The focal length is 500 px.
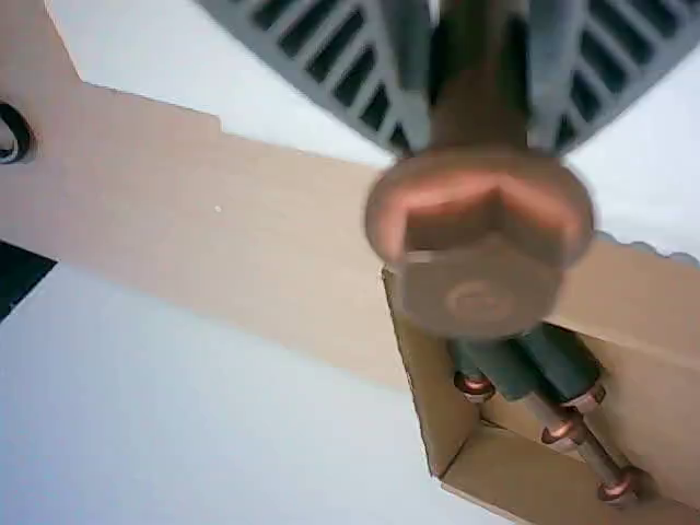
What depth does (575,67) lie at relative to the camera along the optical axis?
2.89 inches

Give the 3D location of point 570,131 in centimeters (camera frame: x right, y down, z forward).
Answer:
(3.9, -2.1, 8.4)

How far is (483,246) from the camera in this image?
0.072 meters

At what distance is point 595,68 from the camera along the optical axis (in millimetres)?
74

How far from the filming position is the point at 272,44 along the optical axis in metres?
0.076

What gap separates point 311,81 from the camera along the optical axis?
0.080m

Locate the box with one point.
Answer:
[421,384]

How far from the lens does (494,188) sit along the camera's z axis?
7.5 cm

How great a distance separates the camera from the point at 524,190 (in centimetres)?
7.5

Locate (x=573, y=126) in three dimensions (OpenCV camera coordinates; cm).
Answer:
(3.9, -2.2, 8.3)

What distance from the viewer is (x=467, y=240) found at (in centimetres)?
7.3
